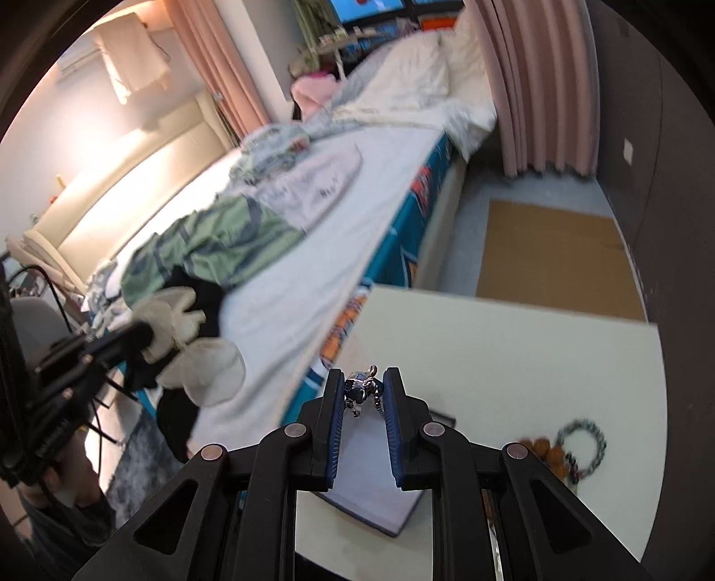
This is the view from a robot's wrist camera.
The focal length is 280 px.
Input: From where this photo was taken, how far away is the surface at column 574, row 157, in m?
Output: Approximately 1.017 m.
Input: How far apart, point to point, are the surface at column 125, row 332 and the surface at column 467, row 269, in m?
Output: Approximately 1.011 m.
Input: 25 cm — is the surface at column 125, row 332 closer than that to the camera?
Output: Yes.
